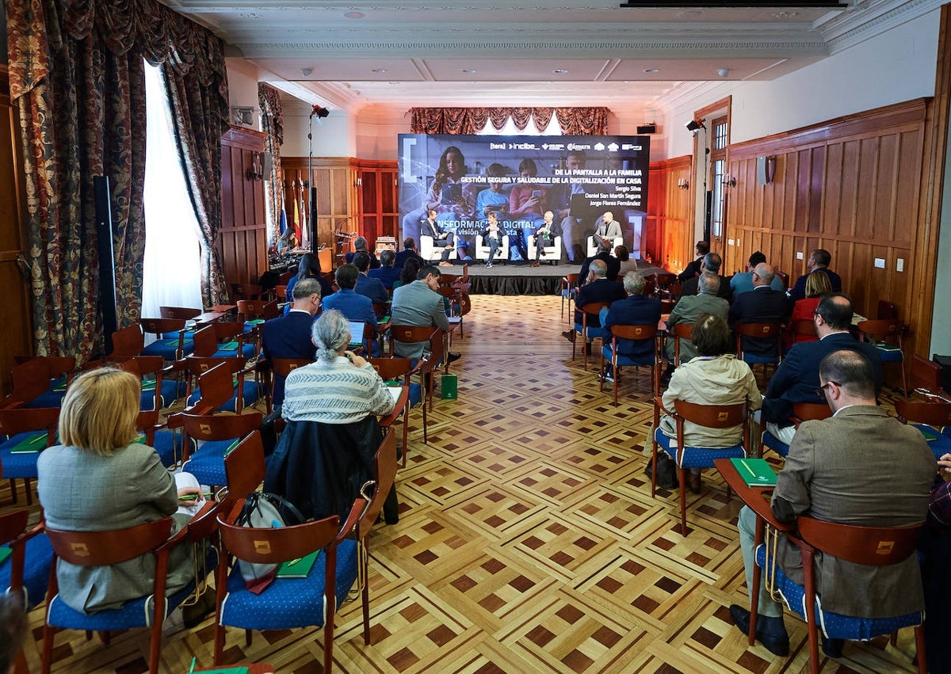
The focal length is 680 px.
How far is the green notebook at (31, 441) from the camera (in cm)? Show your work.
Opposite edges: (9, 450), (48, 440)
True span ≈ 22.5 cm
Span in the image = √((48 − 9)² + (450 − 440)²) = 40 px
Distance = focal length × true span ÷ span in the image = 680 × 22.5 ÷ 40 = 382.5 cm
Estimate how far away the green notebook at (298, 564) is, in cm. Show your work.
Opposite edges: (275, 575), (316, 559)
True span ≈ 16.9 cm
Span in the image = √((316 − 275)² + (575 − 559)²) = 44 px
Distance = focal length × true span ÷ span in the image = 680 × 16.9 ÷ 44 = 261.2 cm
